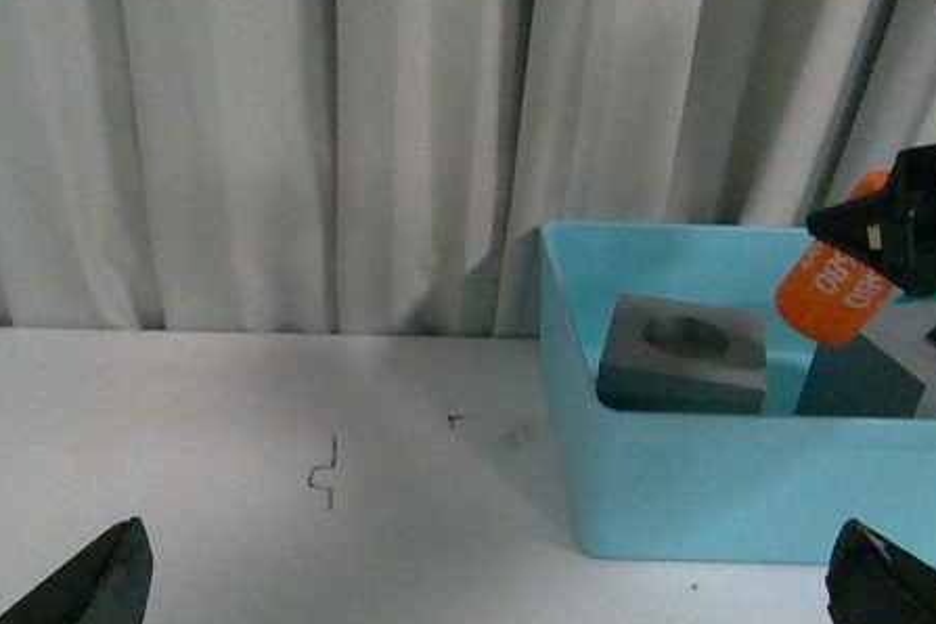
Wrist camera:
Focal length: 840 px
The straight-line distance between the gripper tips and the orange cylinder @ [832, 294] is 36.4 cm.
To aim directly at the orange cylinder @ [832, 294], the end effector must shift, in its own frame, down.
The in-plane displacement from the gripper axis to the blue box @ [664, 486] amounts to 12.6 cm to the right and 19.9 cm down.
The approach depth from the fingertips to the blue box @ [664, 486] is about 25.3 cm.
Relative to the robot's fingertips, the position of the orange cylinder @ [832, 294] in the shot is higher.
